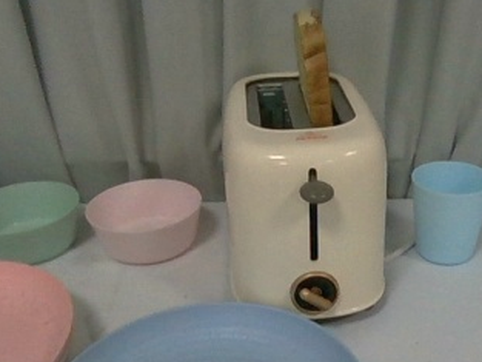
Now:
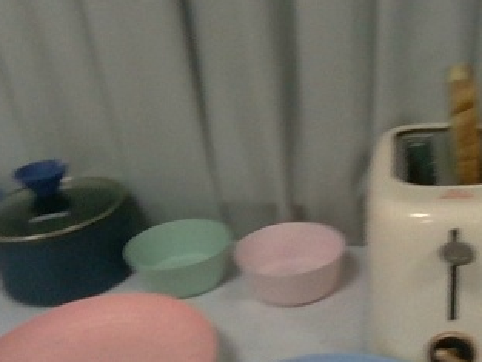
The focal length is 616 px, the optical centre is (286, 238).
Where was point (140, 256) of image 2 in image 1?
out of view
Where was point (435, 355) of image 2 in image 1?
[299, 295]
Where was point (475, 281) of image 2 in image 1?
[333, 220]
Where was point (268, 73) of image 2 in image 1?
[110, 19]
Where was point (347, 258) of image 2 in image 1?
[204, 213]
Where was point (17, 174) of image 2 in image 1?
out of view
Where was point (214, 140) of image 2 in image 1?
[54, 95]
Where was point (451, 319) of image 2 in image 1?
[313, 259]
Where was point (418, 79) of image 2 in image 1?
[266, 27]
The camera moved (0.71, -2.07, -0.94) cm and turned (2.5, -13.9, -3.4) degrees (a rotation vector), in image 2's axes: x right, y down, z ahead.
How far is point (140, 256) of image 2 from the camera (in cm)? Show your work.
In image 1: out of view, so can't triangulate
Estimated depth ≈ 70.2 cm
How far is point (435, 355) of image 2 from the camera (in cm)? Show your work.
In image 1: (299, 295)
Lens distortion: small
With the camera's turn undone = (299, 295) rotated by (-2.5, 13.9, 3.4) degrees = (448, 330)
Shift in y = 330 - 355 = -25 px
Pixels from centre = 330 - 238 = 92 px
Depth = (focal length * move down - pixels from centre * move ahead) / shift = (616 * (-2.07) - 92 * (-0.94)) / (-25) = (-1275.12 - (-86.48)) / (-25) = -1188.64 / (-25) = 47.5 cm
